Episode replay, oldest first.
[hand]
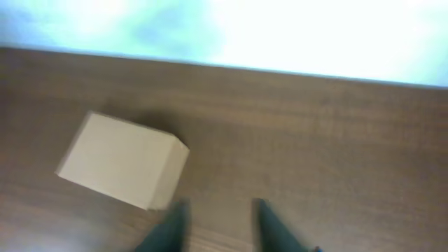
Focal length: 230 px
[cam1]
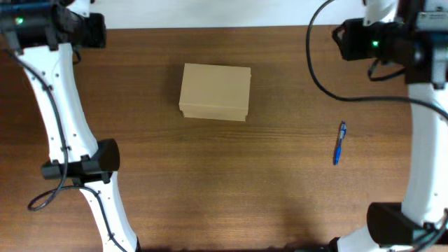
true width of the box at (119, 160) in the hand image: 138 mm.
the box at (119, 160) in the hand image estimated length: 225 mm.
